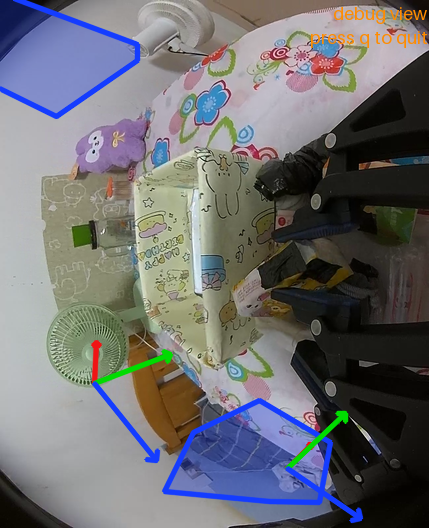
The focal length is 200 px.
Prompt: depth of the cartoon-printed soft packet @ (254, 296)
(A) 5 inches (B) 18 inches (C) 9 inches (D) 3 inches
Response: (A) 5 inches

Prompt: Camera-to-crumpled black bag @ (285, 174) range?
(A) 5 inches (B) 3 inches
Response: (A) 5 inches

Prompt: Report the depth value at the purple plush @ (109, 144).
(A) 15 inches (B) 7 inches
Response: (A) 15 inches

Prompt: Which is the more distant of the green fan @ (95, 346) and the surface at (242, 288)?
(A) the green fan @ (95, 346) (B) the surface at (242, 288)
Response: (A) the green fan @ (95, 346)

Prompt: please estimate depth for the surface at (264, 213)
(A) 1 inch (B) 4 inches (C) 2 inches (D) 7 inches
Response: (D) 7 inches

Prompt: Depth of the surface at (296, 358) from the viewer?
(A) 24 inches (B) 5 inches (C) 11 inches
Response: (B) 5 inches

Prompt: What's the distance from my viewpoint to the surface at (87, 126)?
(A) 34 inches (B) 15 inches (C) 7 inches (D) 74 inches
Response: (B) 15 inches

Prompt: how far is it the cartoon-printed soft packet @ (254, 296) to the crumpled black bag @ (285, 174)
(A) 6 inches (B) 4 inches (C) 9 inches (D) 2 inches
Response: (B) 4 inches

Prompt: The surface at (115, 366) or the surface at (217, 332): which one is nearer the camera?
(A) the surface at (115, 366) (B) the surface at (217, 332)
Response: (B) the surface at (217, 332)

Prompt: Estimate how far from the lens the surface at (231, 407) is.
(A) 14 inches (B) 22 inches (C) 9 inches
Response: (A) 14 inches

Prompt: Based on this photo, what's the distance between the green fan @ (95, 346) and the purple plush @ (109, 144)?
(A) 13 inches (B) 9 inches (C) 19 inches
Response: (C) 19 inches

